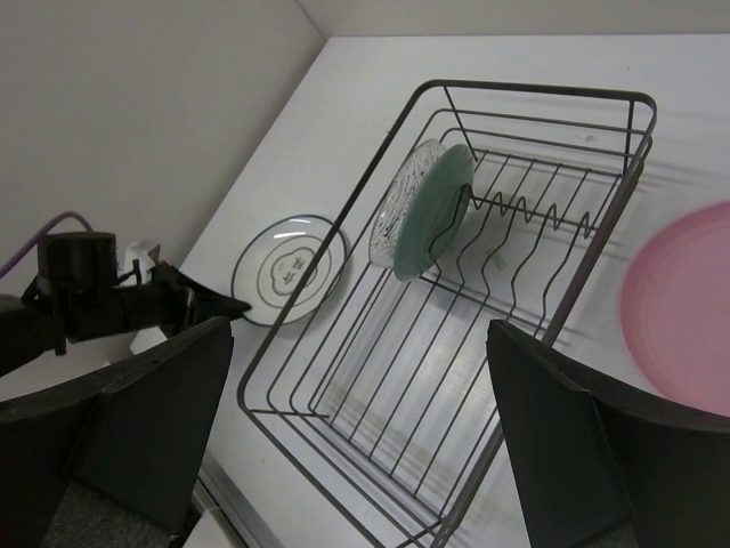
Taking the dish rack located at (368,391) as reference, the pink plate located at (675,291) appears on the right side in the photo.
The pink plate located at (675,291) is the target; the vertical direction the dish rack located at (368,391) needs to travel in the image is up.
